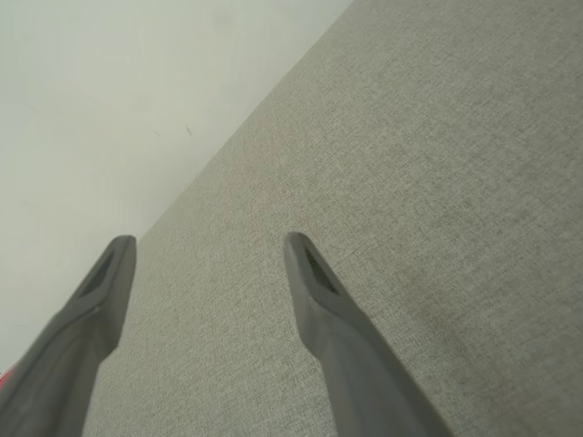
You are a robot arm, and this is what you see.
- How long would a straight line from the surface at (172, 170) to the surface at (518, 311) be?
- Approximately 52.5 centimetres
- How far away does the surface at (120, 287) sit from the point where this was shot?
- Approximately 8.9 centimetres
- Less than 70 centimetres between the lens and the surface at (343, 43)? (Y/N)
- Y
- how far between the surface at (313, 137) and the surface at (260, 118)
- Approximately 11.9 centimetres
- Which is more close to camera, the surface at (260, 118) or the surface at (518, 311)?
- The surface at (518, 311)
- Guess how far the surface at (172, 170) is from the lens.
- Approximately 57.8 centimetres
